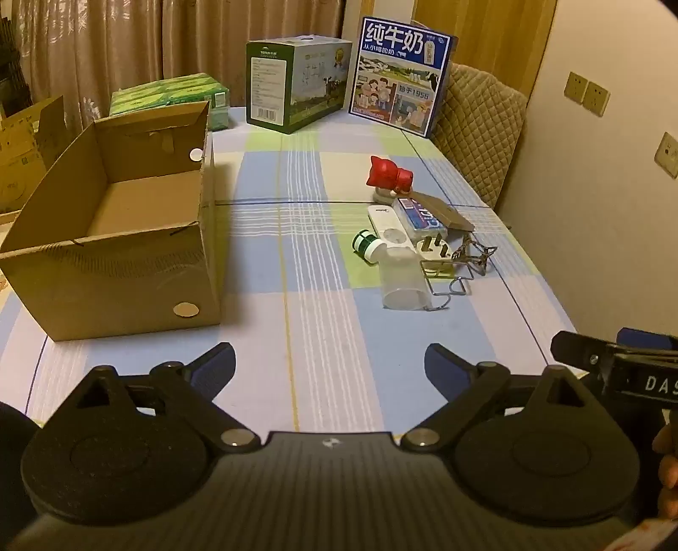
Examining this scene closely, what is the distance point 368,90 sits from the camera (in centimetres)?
71.8

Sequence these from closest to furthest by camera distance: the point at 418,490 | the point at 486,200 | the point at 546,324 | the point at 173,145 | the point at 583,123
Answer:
the point at 418,490
the point at 546,324
the point at 173,145
the point at 583,123
the point at 486,200

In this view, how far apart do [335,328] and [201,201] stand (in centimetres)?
18.2

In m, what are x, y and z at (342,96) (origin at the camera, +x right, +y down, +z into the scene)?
(0.030, -0.474, 0.778)

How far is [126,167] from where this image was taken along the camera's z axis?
1.474 feet

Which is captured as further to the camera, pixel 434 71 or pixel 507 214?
pixel 507 214

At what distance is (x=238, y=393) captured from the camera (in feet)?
0.855

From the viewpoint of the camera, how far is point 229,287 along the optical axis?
0.344m

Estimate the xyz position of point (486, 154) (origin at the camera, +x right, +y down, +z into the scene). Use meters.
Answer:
(0.505, -0.373, 0.896)

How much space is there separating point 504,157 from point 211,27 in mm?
1429

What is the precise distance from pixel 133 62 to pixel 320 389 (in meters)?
1.749

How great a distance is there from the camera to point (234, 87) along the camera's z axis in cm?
140.0

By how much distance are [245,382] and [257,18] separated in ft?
5.182

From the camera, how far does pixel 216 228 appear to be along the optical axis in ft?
1.350

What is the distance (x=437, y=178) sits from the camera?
0.589 m

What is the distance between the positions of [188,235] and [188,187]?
0.980ft

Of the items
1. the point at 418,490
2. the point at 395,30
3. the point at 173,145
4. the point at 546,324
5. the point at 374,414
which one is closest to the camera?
the point at 418,490

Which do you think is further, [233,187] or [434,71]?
[434,71]

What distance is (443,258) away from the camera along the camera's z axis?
1.282 feet

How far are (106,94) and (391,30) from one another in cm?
154.6

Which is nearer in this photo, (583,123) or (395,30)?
(395,30)

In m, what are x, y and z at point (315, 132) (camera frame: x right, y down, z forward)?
(-0.034, -0.309, 0.668)

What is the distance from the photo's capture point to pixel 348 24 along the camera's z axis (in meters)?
1.123
